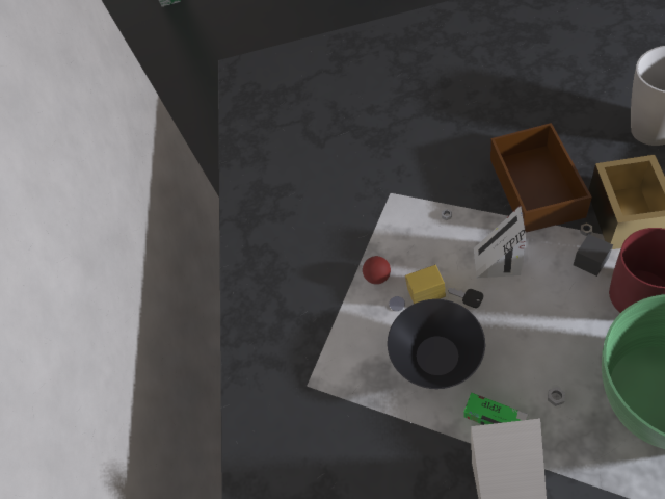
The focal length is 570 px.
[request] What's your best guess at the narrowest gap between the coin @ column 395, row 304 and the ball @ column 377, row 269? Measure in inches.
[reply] Roughly 0.9 in
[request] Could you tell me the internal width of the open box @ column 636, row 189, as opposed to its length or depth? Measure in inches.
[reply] Roughly 2.0 in
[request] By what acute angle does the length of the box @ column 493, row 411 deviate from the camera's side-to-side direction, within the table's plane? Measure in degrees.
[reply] Roughly 26 deg
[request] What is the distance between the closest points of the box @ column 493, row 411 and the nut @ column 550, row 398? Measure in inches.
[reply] Roughly 1.2 in
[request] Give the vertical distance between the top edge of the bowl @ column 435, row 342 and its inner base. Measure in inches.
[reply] Roughly 1.5 in
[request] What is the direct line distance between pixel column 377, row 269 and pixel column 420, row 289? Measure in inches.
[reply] Roughly 2.4 in
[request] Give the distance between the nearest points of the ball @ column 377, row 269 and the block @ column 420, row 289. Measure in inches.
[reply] Roughly 0.9 in
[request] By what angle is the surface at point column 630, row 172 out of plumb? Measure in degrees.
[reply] Roughly 0 deg
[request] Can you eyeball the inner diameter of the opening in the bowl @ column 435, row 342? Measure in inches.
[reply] Roughly 4.0 in
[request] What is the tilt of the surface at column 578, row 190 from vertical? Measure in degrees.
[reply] Roughly 1 deg
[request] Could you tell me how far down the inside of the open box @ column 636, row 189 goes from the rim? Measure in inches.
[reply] Roughly 1.9 in
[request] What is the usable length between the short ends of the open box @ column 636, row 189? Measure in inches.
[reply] Roughly 2.8 in
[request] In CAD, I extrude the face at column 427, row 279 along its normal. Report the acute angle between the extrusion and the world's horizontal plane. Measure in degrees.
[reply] Roughly 90 deg
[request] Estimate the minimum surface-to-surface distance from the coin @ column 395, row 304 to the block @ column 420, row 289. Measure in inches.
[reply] Roughly 0.3 in
